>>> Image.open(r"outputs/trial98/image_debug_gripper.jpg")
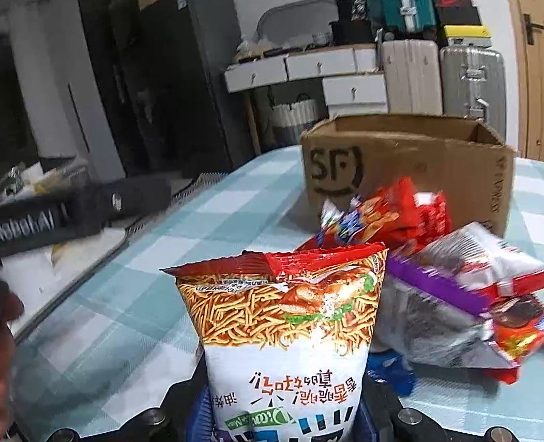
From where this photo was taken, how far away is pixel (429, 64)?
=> 1.6 m.
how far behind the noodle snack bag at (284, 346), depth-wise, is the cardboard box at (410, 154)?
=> 0.2 m.
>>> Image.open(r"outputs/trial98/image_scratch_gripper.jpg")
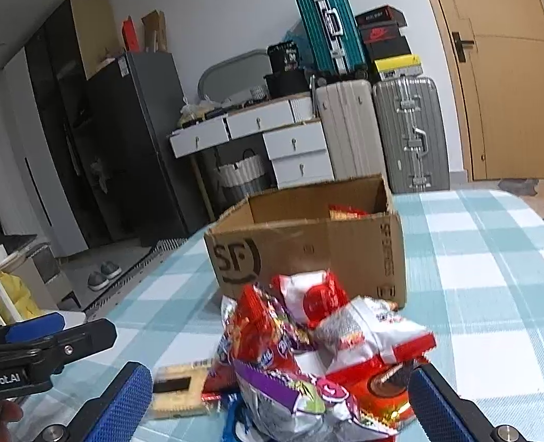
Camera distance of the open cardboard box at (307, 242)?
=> 0.3 m.
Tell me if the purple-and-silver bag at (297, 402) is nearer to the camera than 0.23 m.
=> Yes.
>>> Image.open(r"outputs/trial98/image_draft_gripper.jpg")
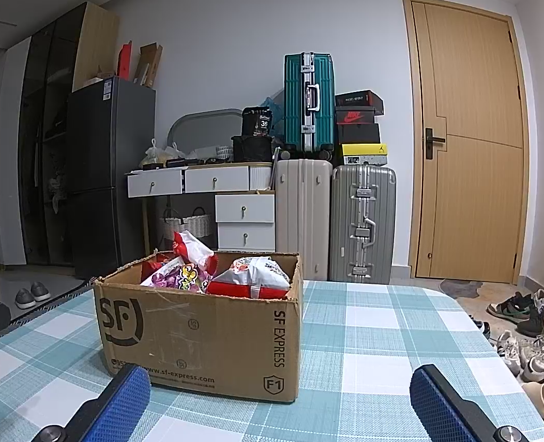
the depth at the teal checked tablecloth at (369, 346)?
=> 0.4 m.
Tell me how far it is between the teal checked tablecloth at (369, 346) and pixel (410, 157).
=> 2.2 m.
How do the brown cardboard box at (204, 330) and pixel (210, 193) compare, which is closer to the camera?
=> The brown cardboard box at (204, 330).
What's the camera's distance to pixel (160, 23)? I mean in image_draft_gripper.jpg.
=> 2.5 m.
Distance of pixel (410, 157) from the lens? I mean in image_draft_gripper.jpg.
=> 2.2 m.
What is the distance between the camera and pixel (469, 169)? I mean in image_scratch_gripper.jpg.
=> 2.1 m.
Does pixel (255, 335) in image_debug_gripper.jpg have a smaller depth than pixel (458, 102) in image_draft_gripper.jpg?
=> Yes.
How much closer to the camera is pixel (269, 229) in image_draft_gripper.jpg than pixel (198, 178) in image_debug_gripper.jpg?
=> 0.6 m.
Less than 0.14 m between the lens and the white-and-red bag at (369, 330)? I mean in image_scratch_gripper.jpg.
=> No.
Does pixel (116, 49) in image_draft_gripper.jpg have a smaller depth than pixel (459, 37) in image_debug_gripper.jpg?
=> No.
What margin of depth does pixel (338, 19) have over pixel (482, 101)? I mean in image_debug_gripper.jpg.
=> 0.3 m.
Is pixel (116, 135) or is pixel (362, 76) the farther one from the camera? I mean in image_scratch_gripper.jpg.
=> Pixel (116, 135).
